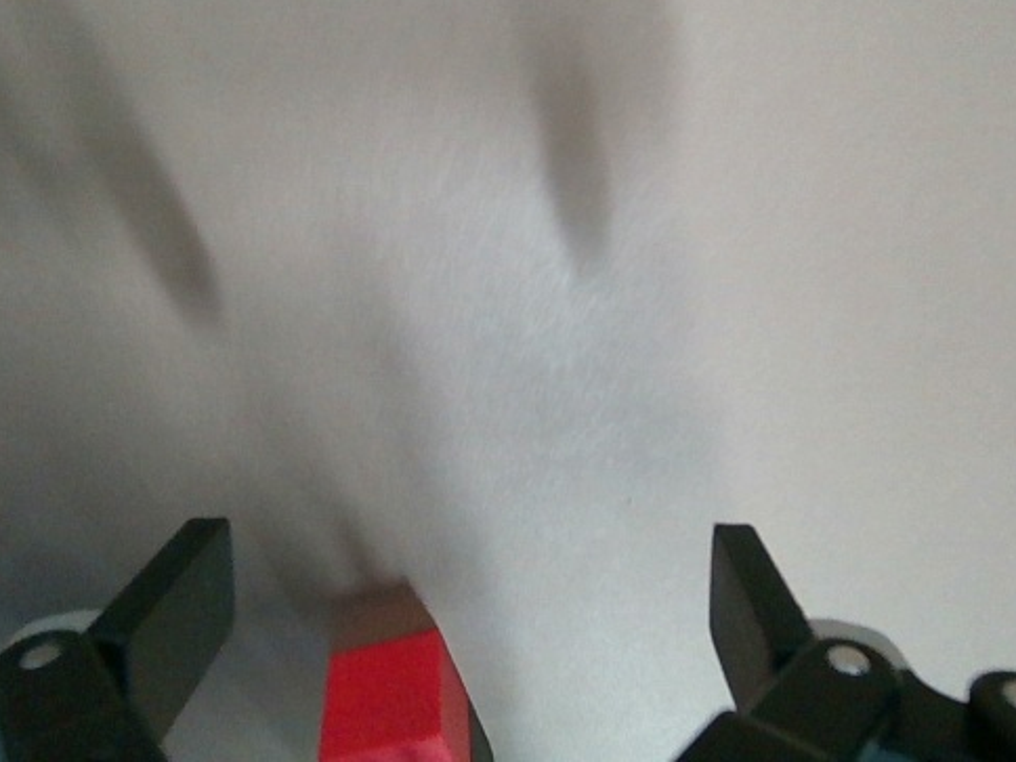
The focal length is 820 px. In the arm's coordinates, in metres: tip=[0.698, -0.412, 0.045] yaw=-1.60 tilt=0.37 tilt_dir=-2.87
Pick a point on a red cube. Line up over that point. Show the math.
Red cube: at (391, 700)
Spot straight below the gripper: (461, 420)
Error right in the picture: about -0.024 m
Error up in the picture: about -0.072 m
Picture right, in the arm's axes = (cos(yaw), sin(yaw)) = (cos(-1.60), sin(-1.60)) = (-0.029, -1.000)
Picture up, in the arm's axes = (-sin(yaw), cos(yaw)) = (1.000, -0.029)
Move = error right * picture right + error up * picture up = -0.024 * (-0.029, -1.000) + (-0.072) * (1.000, -0.029) = (-0.071, 0.026) m
Goal = tip + move = (0.698, -0.412) + (-0.071, 0.026) = (0.627, -0.386) m
Length of the move = sqrt((-0.071)^2 + 0.026^2) = 0.076 m
Lined up before moving (within 0.02 m)? 0.076 >= 0.02, so no
